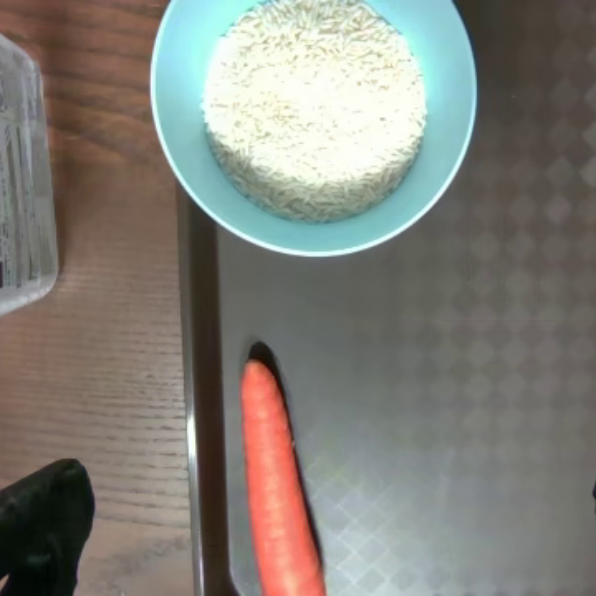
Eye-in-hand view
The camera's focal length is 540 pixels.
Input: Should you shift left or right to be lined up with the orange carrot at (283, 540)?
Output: Left for the orange carrot at (283, 540).
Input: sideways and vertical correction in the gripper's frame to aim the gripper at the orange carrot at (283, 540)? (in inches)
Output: Move 1.2 in left and 5.5 in down.
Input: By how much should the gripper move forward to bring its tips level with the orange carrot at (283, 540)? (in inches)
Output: 4.1 in along the approach axis.
